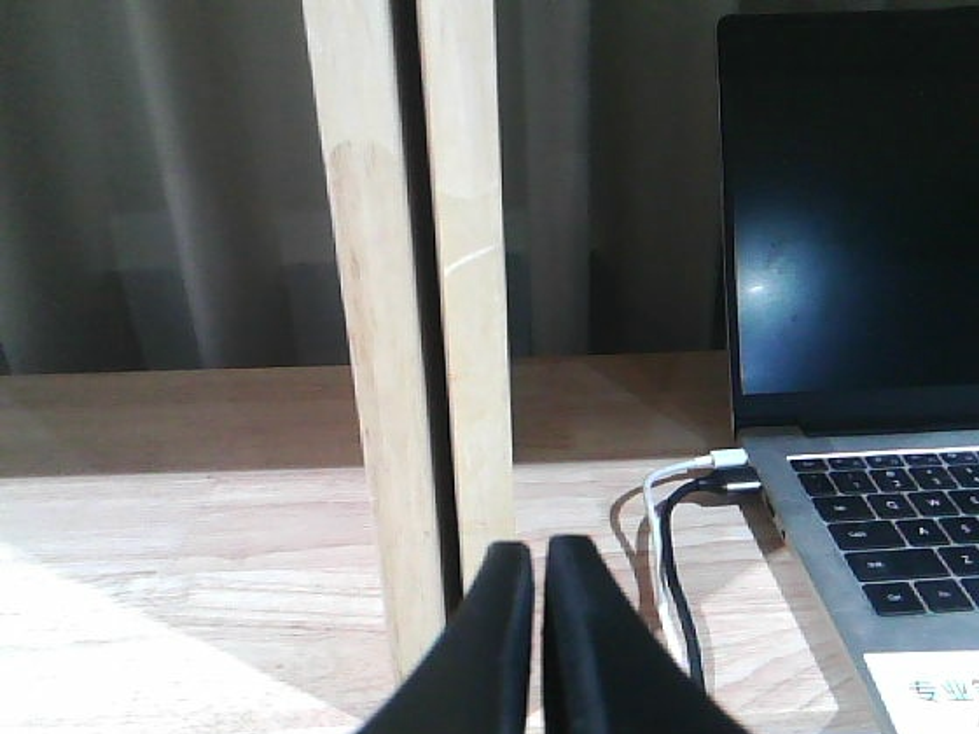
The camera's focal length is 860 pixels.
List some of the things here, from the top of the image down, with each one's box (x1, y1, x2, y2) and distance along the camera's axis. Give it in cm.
1. wooden post: [416, 0, 514, 585]; 20.3 cm
2. wooden post: [304, 0, 446, 673]; 19.9 cm
3. white cable: [642, 449, 746, 671]; 42.7 cm
4. black cable: [657, 467, 760, 692]; 41.1 cm

